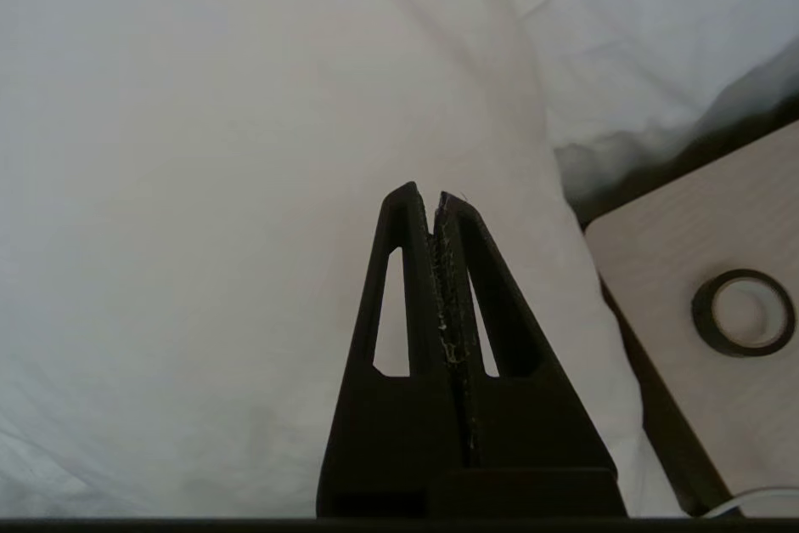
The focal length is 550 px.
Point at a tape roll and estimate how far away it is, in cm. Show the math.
Location: (747, 280)
Opposite edges: (743, 269), (743, 356)
Size in pixels = 356 - 269 = 87 px
True size ≈ 5.6 cm
Distance = focal length · true size / size in pixels = 550 · 5.6 / 87 = 35.4 cm
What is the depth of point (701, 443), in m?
0.35
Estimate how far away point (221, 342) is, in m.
0.26
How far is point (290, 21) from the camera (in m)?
0.27
